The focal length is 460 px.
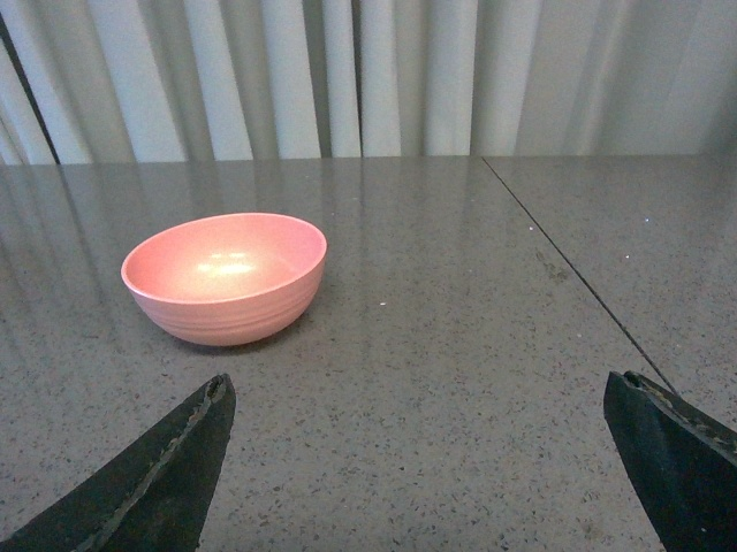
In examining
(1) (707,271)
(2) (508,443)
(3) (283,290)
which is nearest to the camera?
(2) (508,443)

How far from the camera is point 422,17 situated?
0.632 metres

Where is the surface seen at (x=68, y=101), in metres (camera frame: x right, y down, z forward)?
(-0.448, -0.268, 0.676)

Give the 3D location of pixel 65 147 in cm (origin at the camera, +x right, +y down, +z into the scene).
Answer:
(-47.0, -20.7, 70.1)

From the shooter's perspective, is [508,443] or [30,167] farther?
[30,167]

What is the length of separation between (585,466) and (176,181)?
59.2 cm

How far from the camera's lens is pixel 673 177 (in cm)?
61.6

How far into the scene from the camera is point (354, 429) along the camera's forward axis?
0.801 feet

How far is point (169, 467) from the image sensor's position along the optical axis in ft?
0.239

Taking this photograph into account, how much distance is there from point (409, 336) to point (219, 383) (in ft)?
0.745

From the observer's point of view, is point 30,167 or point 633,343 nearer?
point 633,343

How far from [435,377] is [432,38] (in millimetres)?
548

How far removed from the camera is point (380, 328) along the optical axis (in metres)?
0.322

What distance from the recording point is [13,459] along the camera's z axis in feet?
0.754

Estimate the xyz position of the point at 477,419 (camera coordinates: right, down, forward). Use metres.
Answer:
(0.059, 0.075, 0.249)

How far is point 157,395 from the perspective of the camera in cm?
26.8

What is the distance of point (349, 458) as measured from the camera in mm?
228

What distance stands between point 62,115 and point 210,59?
0.814ft

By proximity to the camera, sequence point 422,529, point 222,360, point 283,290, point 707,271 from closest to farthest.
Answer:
point 422,529, point 283,290, point 222,360, point 707,271

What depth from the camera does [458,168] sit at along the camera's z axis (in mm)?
652

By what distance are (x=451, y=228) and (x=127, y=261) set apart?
0.304 metres

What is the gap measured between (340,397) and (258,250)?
0.537ft

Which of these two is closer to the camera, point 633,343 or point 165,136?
point 633,343
